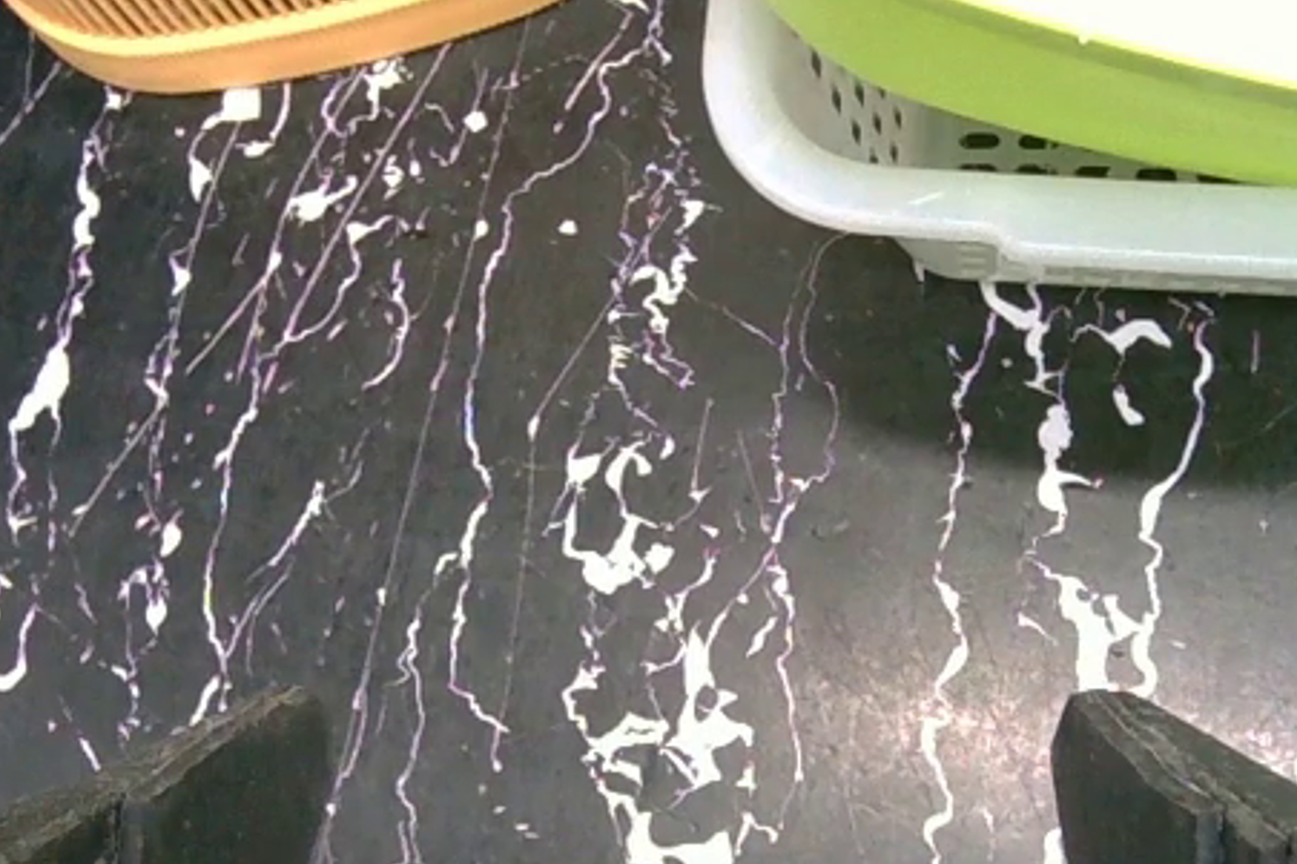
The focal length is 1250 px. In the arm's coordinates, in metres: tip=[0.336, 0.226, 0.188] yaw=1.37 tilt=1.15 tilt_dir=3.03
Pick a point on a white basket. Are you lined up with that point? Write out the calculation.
White basket: pixel (1261, 225)
Going straight down, the gripper lands at: (843, 810)
Gap right in the image ≈ 0.089 m
Gap up in the image ≈ 0.095 m
Image right, in the arm's axes = (cos(yaw), sin(yaw)) = (cos(1.37), sin(1.37)) = (0.199, 0.980)
Image up, in the arm's axes = (-sin(yaw), cos(yaw)) = (-0.980, 0.199)
Move = gap right · image right + gap up · image up = 0.089 · (0.199, 0.980) + 0.095 · (-0.980, 0.199) = (-0.075, 0.106) m
New position = tip + move = (0.336, 0.226) + (-0.075, 0.106) = (0.261, 0.332) m
Distance to move = √((-0.075)² + 0.106²) = 0.130 m
Lined up (within 0.02 m)? 0.130 ≥ 0.02, so no
